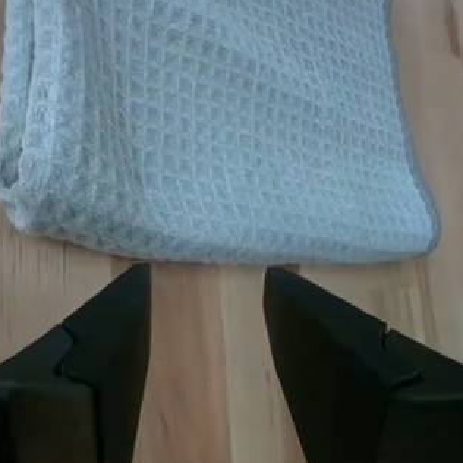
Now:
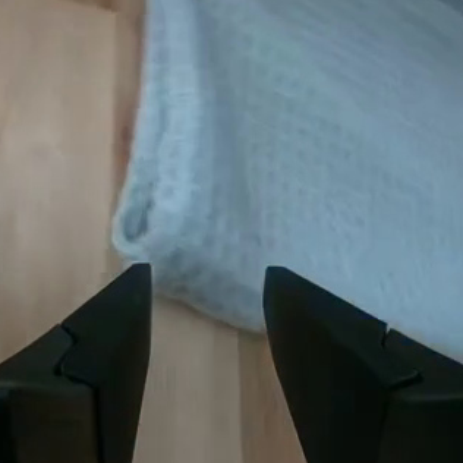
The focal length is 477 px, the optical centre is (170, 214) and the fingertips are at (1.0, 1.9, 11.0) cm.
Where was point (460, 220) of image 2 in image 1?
[347, 130]
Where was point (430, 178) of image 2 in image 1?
[316, 89]
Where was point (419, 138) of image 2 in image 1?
[311, 48]
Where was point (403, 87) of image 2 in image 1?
[290, 1]
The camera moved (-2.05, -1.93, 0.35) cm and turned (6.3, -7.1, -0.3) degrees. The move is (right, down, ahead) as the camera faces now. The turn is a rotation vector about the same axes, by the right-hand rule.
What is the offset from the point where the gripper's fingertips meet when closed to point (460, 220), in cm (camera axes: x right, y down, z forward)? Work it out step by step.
Same point in image 1: (347, 130)
Lens distortion: small
With the camera's turn undone = (347, 130) rotated by (-6.3, 7.1, 0.3) degrees = (415, 181)
Parallax in x = 415 - 460 = -45 px
Pixels from centre = 415 - 170 = 245 px
Depth = (focal length · move right - pixels from centre · move ahead) / parallax = (477 · (-2.05) - 245 · 0.35) / (-45) = (-977.85 - 85.75) / (-45) = -1063.6 / (-45) = 23.6 cm
Right of the camera ≈ 14.5 cm
Down from the camera ≈ 0.3 cm
From the fingertips = (right, down, depth) - fingertips = (14.5, 0.3, 23.6) - (1.0, 1.9, 11.0) = (13.5, -1.6, 12.6) cm
Is that point where the fingertips would close? no
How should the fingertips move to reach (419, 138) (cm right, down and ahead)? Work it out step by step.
Same point in image 1: (311, 48)
Lens distortion: small
With the camera's turn undone = (311, 48) rotated by (-6.3, 7.1, 0.3) degrees = (373, 100)
Parallax in x = 373 - 419 = -46 px
Pixels from centre = 373 - 170 = 203 px
Depth = (focal length · move right - pixels from centre · move ahead) / parallax = (477 · (-2.05) - 203 · 0.35) / (-46) = (-977.85 - 71.05) / (-46) = -1048.9 / (-46) = 22.8 cm
Right of the camera = (x - centre x) · depth / focal length = (419 - 170) · 22.8 / 477 = 11.9 cm
Down from the camera = (y - centre y) · depth / focal length = (138 - 214) · 22.8 / 477 = -3.6 cm
From the fingertips = (right, down, depth) - fingertips = (11.9, -3.6, 22.8) - (1.0, 1.9, 11.0) = (10.9, -5.5, 11.8) cm
Is that point where the fingertips would close? no
